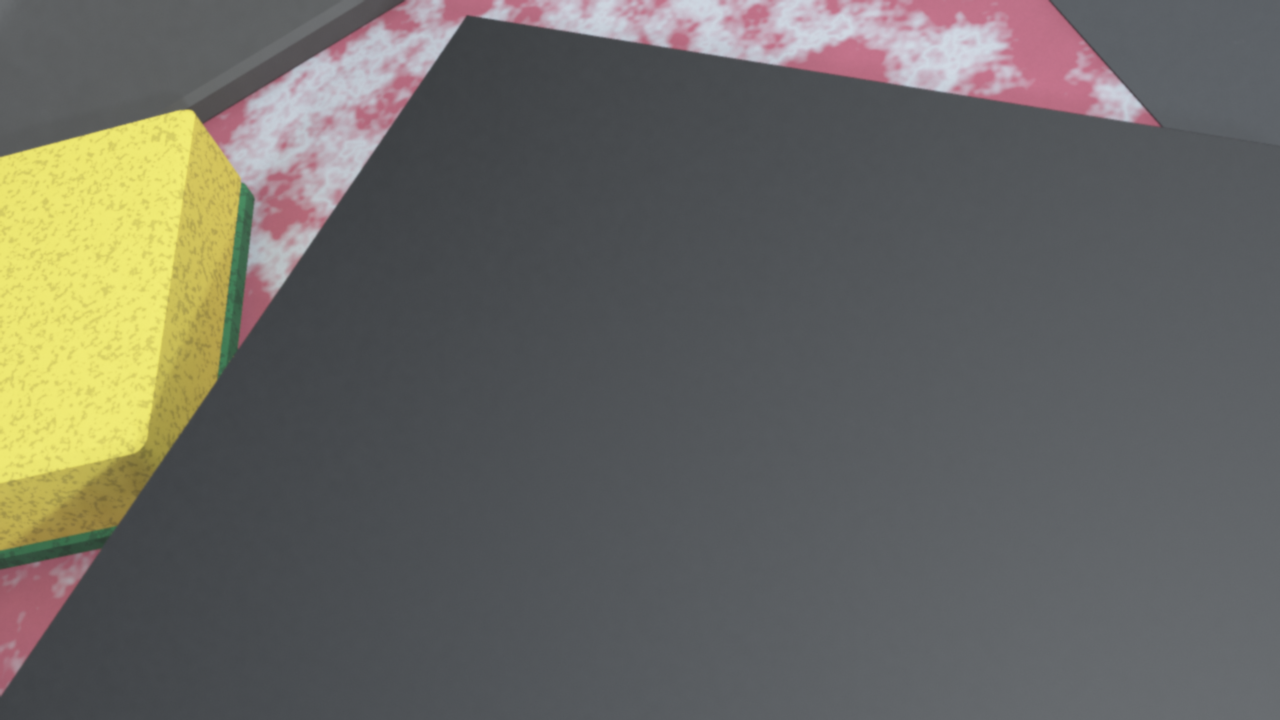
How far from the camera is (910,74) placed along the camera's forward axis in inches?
14.00

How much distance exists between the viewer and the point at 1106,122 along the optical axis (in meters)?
0.273

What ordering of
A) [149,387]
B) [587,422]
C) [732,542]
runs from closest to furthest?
[732,542]
[587,422]
[149,387]

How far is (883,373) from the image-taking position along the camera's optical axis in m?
0.257

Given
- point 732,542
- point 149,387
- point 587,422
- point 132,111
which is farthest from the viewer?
point 132,111

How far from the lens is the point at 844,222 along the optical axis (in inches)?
10.90

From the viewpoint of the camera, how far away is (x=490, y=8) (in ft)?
1.339

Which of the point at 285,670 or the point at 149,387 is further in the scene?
the point at 149,387

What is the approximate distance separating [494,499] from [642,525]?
0.087ft

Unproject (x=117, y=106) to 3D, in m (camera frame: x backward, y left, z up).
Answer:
(-0.412, 0.131, 0.064)

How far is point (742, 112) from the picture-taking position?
298 millimetres

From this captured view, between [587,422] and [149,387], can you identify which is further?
[149,387]

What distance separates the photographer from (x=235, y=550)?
0.898ft

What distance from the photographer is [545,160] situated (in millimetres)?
306

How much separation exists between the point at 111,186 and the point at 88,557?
81mm

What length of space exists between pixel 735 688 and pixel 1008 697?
3.8 centimetres

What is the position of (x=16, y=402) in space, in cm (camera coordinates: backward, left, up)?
(-32.9, 12.5, -0.9)

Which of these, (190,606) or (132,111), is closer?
(190,606)

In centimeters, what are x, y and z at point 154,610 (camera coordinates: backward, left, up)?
(-27.1, 8.0, -4.1)

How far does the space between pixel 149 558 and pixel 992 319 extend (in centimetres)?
14.6

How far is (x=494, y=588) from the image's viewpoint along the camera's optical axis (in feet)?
0.837

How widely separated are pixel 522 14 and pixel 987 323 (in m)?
0.186

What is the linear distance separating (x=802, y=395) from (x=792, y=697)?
5.1 cm
